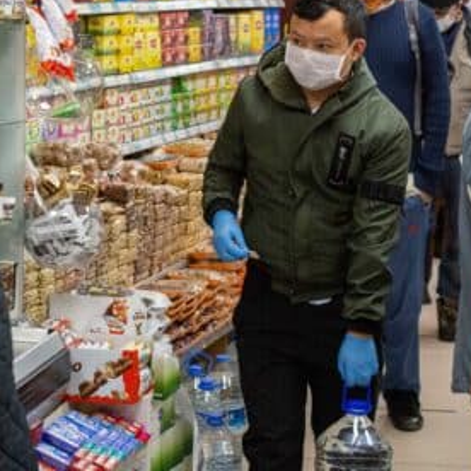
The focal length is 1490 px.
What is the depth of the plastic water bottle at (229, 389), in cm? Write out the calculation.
Opposite edges: (221, 353), (239, 436)
Physical size ≈ 34.6 cm
Size in pixels = √((239 - 221)² + (436 - 353)²) = 85 px
Depth = focal length · physical size / size in pixels = 1490 · 34.6 / 85 = 606.5 cm
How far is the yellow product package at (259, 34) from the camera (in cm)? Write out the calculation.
Opposite edges: (258, 9), (259, 53)
Physical size ≈ 24.1 cm
Size in pixels = √((259 - 258)² + (53 - 9)²) = 44 px
Depth = focal length · physical size / size in pixels = 1490 · 24.1 / 44 = 816.1 cm
